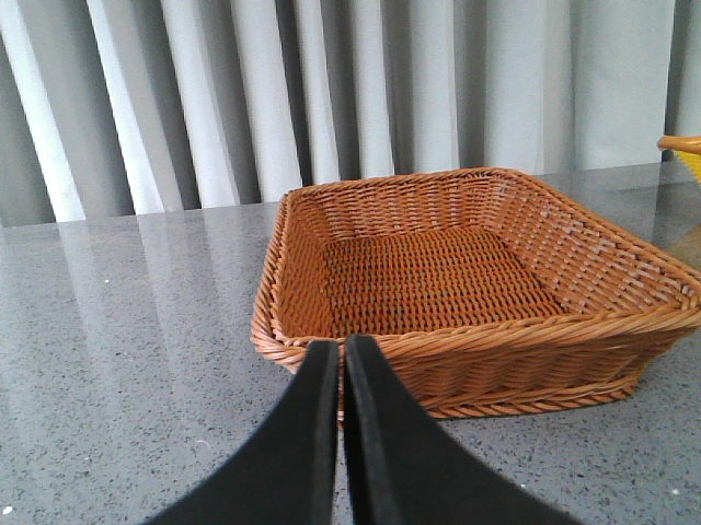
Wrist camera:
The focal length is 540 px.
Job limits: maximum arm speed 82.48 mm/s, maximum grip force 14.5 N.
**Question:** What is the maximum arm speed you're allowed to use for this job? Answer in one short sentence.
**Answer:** The maximum arm speed is 82.48 mm/s.

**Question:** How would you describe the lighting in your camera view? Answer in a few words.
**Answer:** Bright, with fairly even light.

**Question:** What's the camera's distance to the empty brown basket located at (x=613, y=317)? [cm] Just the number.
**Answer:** 25.4

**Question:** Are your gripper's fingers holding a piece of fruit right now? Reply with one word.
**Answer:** No

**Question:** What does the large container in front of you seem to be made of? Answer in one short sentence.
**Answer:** It seems to be made of woven wicker.

